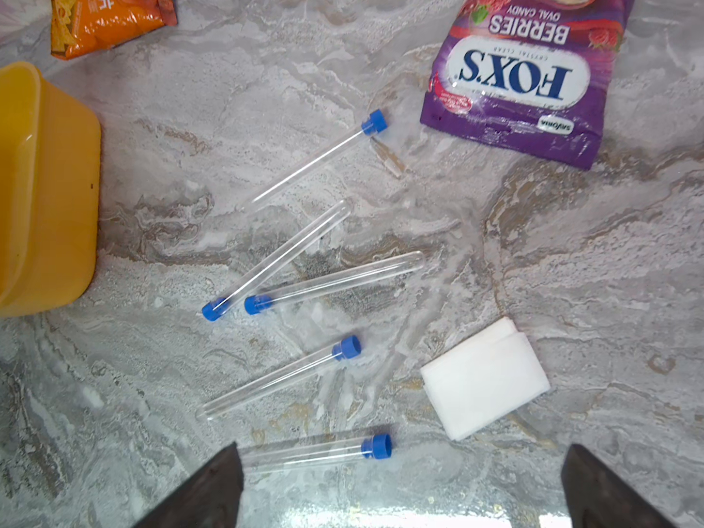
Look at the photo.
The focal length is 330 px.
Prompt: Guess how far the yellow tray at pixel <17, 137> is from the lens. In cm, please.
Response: Maybe 40.5 centimetres.

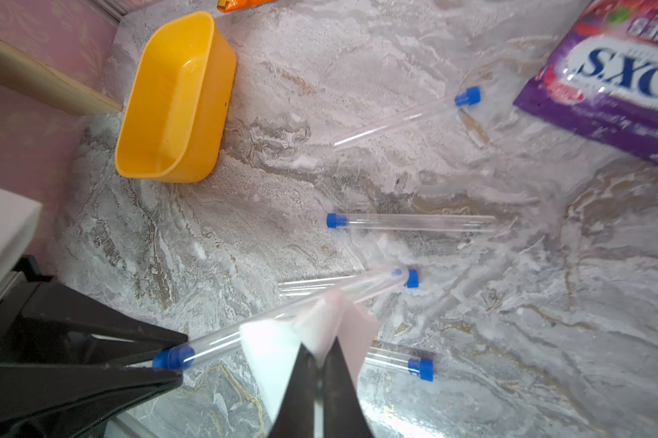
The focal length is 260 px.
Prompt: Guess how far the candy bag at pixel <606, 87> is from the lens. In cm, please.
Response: Maybe 19.9 centimetres.

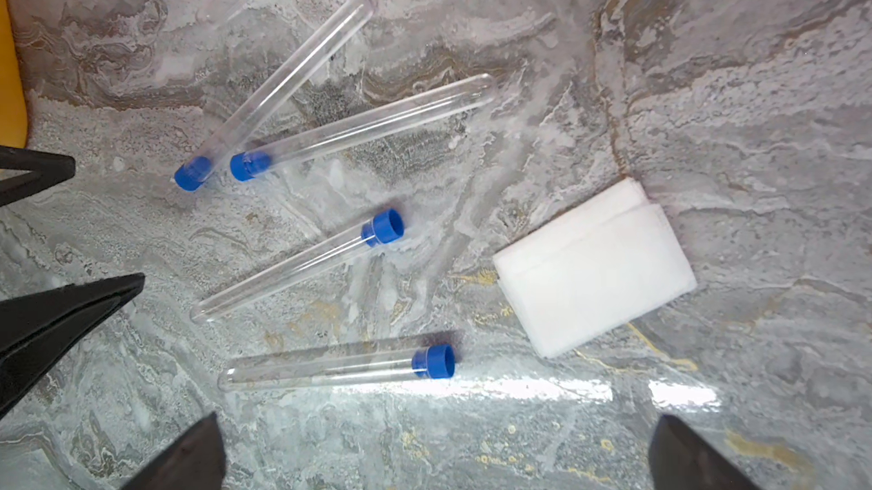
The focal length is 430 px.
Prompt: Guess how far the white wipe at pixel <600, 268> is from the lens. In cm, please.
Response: Maybe 19.7 centimetres.

